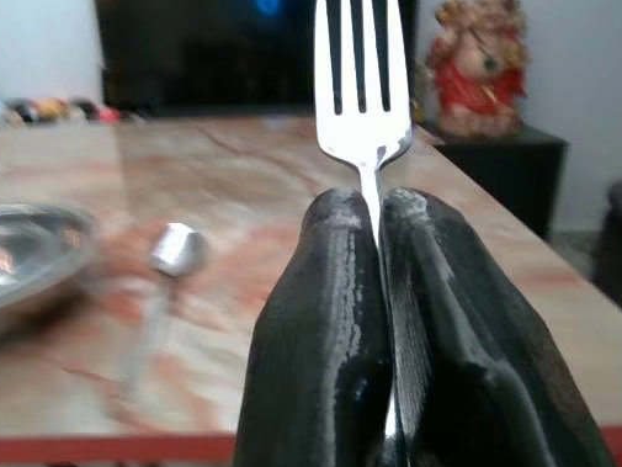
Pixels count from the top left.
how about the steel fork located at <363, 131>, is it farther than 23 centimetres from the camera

nope

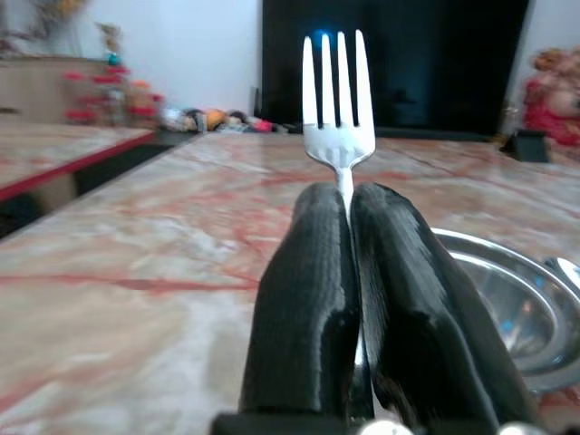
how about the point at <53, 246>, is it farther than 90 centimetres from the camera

nope

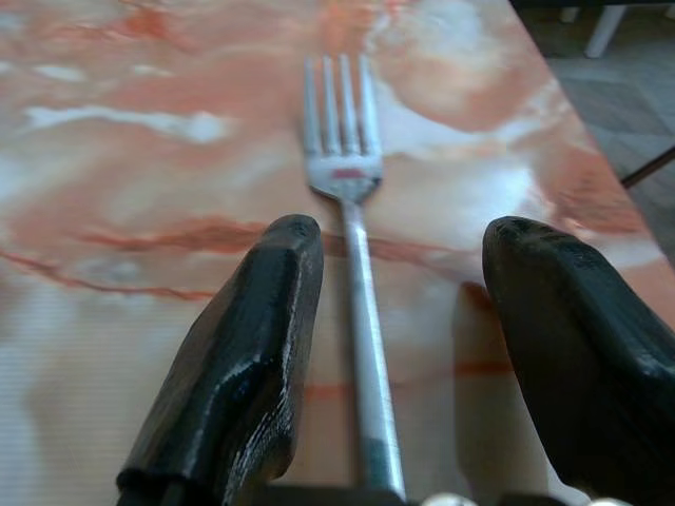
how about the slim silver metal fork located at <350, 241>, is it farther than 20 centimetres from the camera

nope

